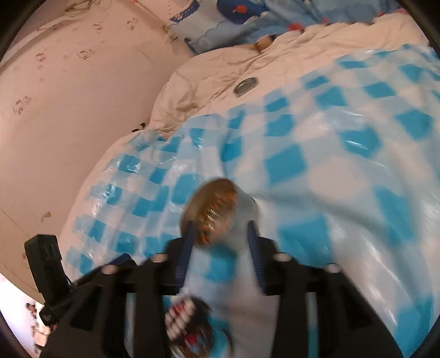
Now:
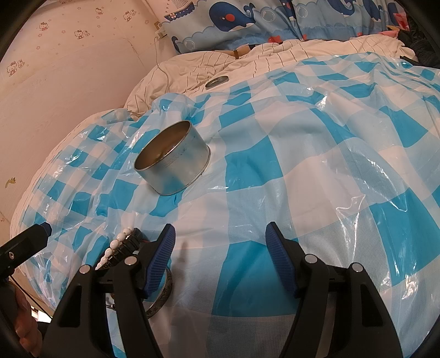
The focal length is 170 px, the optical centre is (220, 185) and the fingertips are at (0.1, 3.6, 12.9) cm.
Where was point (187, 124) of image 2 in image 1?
[232, 183]
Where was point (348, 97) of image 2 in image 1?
[407, 140]
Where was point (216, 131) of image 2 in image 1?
[263, 185]
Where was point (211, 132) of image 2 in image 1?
[257, 185]
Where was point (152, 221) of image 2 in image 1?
[208, 285]
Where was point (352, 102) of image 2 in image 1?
[413, 152]
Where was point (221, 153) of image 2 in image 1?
[273, 220]
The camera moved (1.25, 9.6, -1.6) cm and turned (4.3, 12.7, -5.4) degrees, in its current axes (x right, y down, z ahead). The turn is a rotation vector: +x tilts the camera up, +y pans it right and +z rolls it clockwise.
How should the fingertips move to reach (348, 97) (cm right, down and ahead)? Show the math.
Match in image 1: (407, 140)
Lens distortion: too large to triangulate
Depth ~ 15.1 cm
Right of the camera ~ 16.6 cm
Down from the camera ~ -11.3 cm
From the fingertips = (right, down, depth) - fingertips = (16.6, -11.3, 15.1) - (0.1, 3.6, 12.9) = (16.5, -14.9, 2.2) cm
Is that point where the fingertips would close? no
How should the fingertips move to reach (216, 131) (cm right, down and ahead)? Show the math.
Match in image 1: (263, 185)
Lens distortion: small
Corrected for the turn = (263, 185) rotated by (-4.3, -12.7, 5.4) degrees = (224, 200)
Shift in y = 200 - 131 = 69 px
Pixels from centre = 200 - 185 = 15 px
Depth = (focal length * move down - pixels from centre * move ahead) / shift = (170 * 9.6 - 15 * (-1.6)) / 69 = (1632 - (-24)) / 69 = 1656 / 69 = 24.0 cm
Right of the camera ~ -0.7 cm
Down from the camera ~ -7.8 cm
From the fingertips = (right, down, depth) - fingertips = (-0.7, -7.8, 24.0) - (0.1, 3.6, 12.9) = (-0.8, -11.4, 11.1) cm
Is that point where the fingertips would close? no
